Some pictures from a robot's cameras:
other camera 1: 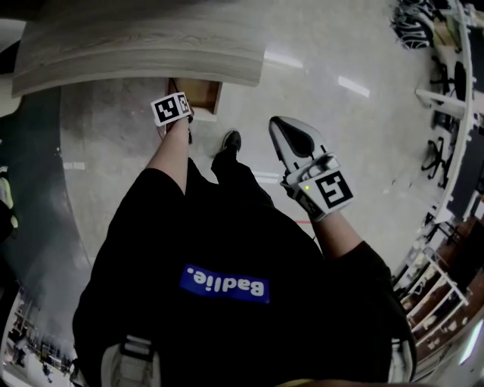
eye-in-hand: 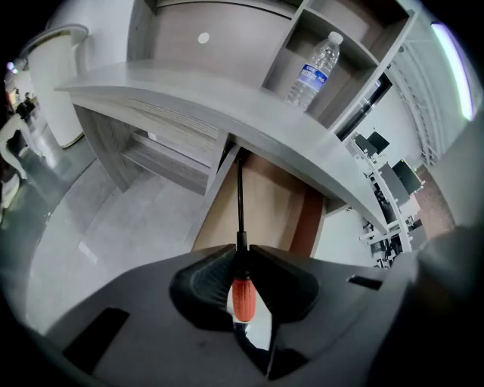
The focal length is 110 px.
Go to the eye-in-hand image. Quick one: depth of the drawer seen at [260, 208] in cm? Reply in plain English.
Relative to the camera, the drawer seen at [260, 208] sits at a depth of 20.3cm.
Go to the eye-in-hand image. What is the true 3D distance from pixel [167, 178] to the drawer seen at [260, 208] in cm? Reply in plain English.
The distance from pixel [167, 178] to the drawer seen at [260, 208] is 57.2cm.
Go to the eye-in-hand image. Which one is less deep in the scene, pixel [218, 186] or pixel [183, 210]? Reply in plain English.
Looking at pixel [218, 186] and pixel [183, 210], the camera sits closer to pixel [218, 186].
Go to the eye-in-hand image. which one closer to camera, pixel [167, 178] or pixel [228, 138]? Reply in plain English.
From the camera's viewpoint, the closer of pixel [167, 178] and pixel [228, 138] is pixel [228, 138].
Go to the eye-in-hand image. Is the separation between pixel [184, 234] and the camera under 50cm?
no
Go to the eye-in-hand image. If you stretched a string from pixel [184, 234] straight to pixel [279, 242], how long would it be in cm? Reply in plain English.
The real-world distance between pixel [184, 234] and pixel [279, 242] is approximately 59.6cm.
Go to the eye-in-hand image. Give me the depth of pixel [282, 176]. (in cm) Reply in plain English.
In camera coordinates, pixel [282, 176] has a depth of 21.9cm.
